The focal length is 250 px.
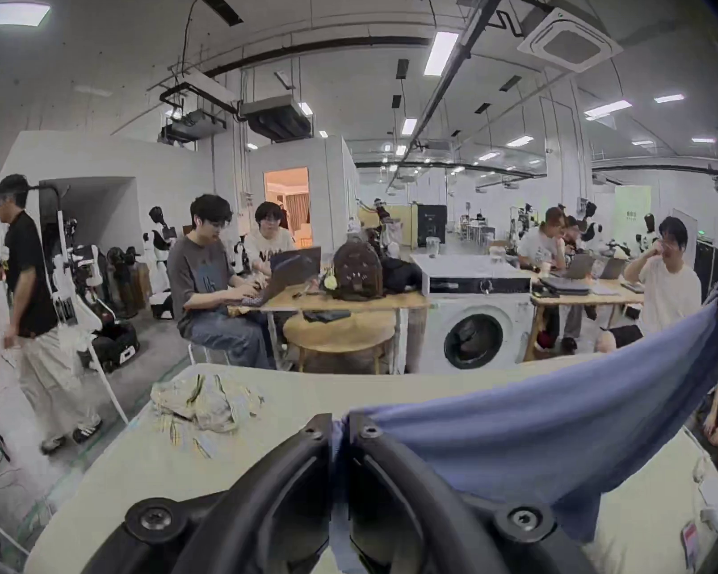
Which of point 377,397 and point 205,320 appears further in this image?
point 205,320

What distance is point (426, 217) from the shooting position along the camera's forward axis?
700.4 cm

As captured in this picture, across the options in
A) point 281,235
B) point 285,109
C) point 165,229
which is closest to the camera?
point 281,235

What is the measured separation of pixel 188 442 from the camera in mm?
489

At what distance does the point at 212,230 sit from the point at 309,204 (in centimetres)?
480.1

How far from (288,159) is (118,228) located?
3971mm

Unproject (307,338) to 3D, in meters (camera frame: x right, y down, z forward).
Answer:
(-0.309, 0.310, 1.479)

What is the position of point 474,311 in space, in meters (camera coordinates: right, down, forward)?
(0.576, 0.115, 1.189)

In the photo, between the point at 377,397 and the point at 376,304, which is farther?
the point at 376,304

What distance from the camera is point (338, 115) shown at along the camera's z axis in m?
6.127

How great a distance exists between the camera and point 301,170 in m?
5.551

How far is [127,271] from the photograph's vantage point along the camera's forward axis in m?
2.870

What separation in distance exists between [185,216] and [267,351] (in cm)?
441.7

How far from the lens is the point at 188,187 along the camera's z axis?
4303mm

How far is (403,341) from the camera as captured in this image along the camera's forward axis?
1460mm

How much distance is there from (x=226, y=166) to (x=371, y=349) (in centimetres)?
548.8

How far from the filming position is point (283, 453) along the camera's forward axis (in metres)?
0.071

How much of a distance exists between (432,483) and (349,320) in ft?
5.481

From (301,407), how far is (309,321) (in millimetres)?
1036

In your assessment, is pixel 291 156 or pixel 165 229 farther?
pixel 291 156

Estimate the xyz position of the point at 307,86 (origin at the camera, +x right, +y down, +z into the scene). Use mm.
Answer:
(-1160, -5079, 5069)

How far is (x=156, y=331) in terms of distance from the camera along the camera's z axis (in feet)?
8.140

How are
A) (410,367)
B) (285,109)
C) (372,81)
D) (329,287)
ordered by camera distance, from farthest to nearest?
(372,81) → (285,109) → (410,367) → (329,287)
